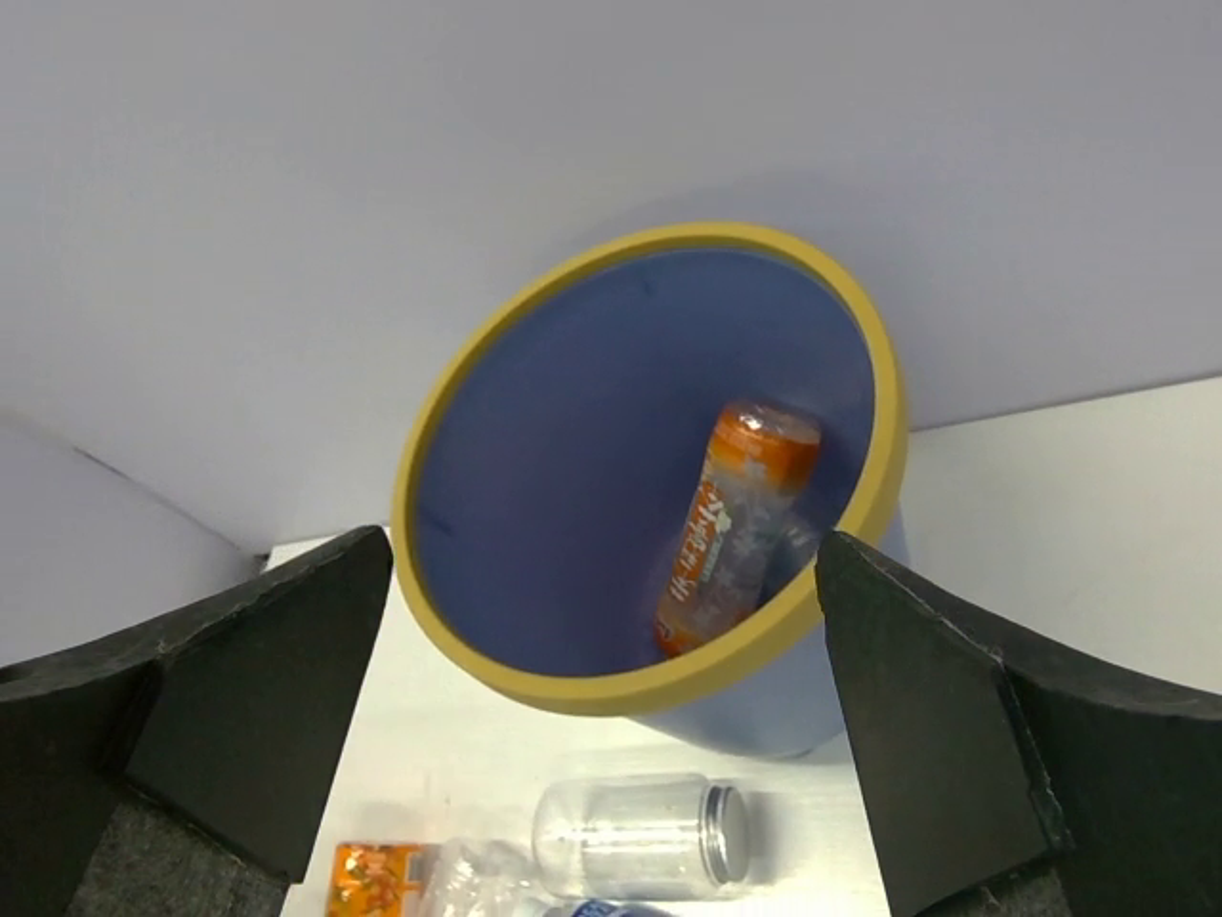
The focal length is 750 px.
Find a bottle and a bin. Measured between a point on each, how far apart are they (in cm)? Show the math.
Bottle: pixel (760, 453), depth ≈ 42.9 cm
Bin: pixel (554, 453), depth ≈ 46.3 cm
Gap in the image plane ≈ 12.1 cm
Depth gap = 46.3 - 42.9 = 3.4 cm
Straight-line distance = sqrt(gap in the image plane^2 + depth gap^2) = sqrt(12.1^2 + 3.4^2) = 12.6 cm
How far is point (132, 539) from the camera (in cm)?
75.0
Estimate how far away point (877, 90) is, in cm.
35.1
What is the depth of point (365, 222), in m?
0.44
